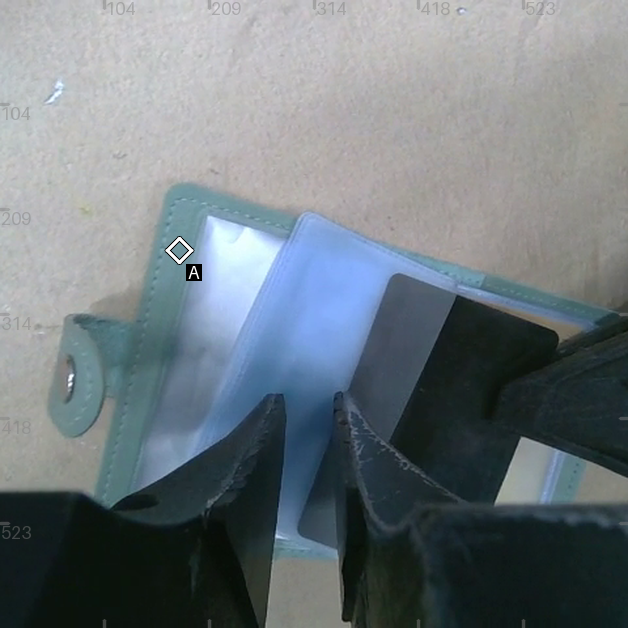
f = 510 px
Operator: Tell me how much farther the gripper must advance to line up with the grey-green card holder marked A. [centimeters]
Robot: 3
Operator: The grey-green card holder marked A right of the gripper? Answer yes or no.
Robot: no
